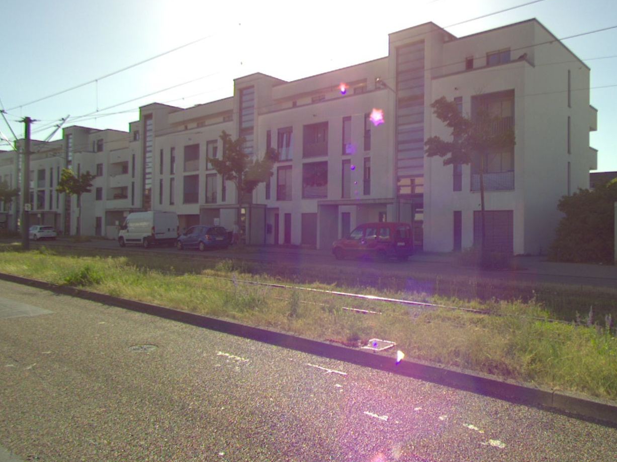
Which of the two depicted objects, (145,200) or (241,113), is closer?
(241,113)

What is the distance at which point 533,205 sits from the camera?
25390mm

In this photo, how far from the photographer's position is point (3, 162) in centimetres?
8342

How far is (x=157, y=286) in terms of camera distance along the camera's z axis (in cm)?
986

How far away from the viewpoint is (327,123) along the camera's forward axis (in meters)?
34.3

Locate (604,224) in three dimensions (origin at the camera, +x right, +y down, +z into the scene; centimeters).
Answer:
(1262, -25, 2037)

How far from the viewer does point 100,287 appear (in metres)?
10.6

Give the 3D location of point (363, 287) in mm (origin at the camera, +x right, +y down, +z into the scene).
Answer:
(1303, 1296, 11706)

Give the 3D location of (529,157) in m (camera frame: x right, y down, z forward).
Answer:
(11.49, -3.71, 25.01)

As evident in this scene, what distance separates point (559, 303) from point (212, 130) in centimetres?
3816

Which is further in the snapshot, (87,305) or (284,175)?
(284,175)

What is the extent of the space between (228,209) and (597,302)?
29599 millimetres

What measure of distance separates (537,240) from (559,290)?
15.6 m

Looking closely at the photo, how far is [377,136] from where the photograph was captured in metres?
31.1

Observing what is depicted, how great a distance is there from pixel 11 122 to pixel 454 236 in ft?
82.7

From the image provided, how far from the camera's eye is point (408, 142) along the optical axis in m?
29.6

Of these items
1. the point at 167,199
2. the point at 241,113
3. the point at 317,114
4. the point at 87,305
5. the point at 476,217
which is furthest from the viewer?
the point at 167,199

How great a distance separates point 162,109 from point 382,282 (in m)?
42.9

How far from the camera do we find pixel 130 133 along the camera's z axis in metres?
56.7

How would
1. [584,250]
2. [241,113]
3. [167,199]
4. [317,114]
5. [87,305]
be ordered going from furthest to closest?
[167,199], [241,113], [317,114], [584,250], [87,305]

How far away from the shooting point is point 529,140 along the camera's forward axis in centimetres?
2503

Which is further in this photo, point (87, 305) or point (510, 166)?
point (510, 166)

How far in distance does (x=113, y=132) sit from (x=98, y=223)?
35.0 ft
